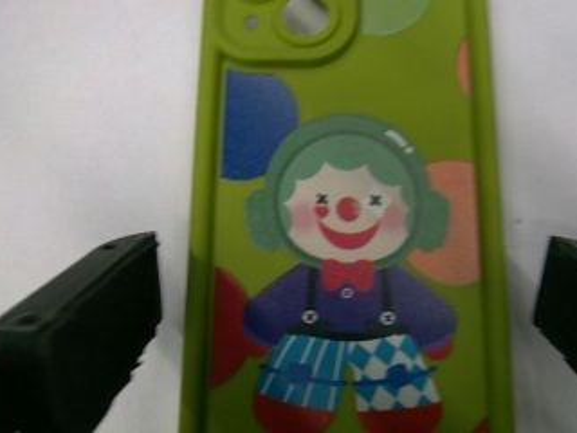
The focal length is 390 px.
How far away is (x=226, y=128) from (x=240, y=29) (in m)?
0.027

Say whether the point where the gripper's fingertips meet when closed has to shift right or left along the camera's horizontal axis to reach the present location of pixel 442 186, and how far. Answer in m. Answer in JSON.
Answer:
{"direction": "right", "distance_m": 0.023}

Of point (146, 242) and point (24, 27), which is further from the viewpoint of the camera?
point (24, 27)

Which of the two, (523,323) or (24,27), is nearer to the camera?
(523,323)

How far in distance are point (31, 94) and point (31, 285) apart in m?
0.056

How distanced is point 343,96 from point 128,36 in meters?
0.068

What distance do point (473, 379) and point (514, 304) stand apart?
2.3 centimetres

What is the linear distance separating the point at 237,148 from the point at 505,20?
8.4 centimetres

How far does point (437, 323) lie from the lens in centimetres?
8.9

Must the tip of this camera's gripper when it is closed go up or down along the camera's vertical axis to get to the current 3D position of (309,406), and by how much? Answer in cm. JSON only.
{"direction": "down", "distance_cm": 3.7}

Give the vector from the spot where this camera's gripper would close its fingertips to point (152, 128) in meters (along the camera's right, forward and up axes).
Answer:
(-0.053, 0.001, 0.031)

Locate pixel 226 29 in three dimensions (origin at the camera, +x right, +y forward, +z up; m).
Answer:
(-0.016, 0.103, 0.049)

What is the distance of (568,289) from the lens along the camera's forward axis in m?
0.073

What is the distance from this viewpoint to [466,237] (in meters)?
0.091

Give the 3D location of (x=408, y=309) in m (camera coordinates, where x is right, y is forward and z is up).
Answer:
(0.028, 0.090, -0.022)

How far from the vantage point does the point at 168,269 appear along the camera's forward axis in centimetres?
10.6

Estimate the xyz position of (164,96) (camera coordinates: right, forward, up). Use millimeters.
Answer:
(-35, 114, 34)

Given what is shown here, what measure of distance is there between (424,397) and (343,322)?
0.025 m

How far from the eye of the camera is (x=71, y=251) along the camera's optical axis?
0.109 metres

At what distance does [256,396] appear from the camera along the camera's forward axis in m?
0.090

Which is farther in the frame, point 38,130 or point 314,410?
point 38,130

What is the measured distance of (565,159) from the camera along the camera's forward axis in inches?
3.95

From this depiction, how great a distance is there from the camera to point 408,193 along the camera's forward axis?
0.308 ft

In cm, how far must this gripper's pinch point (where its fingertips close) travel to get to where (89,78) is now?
8.7

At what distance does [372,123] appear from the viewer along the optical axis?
0.097m
